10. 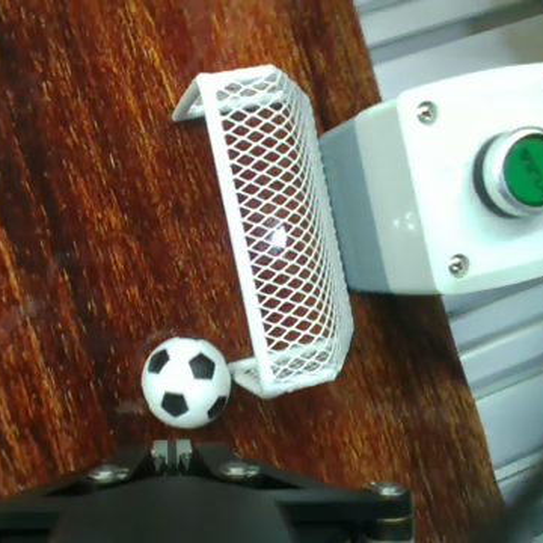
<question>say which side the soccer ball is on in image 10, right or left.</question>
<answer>Left</answer>
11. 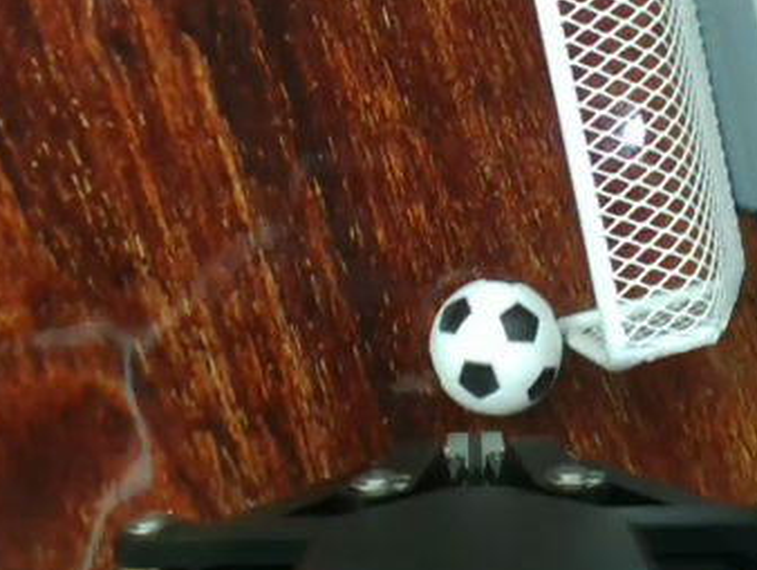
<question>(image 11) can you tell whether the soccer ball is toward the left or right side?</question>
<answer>Right</answer>
